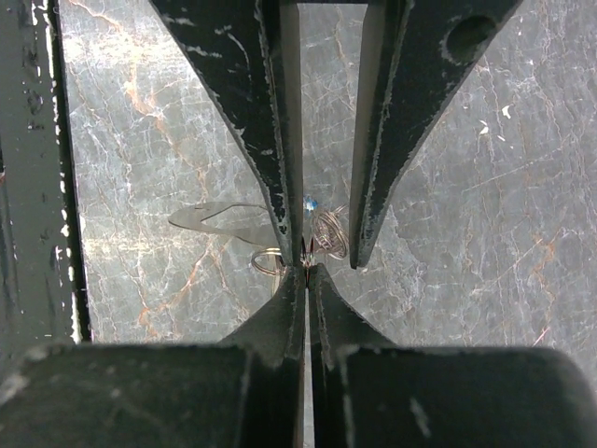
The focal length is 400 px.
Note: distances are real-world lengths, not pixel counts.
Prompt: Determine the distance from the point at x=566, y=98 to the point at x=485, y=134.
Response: Roughly 83 mm

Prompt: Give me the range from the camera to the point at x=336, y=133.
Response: Roughly 324 mm

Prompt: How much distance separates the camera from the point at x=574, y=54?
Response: Roughly 339 mm

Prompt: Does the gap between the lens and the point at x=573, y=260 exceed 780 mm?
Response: No

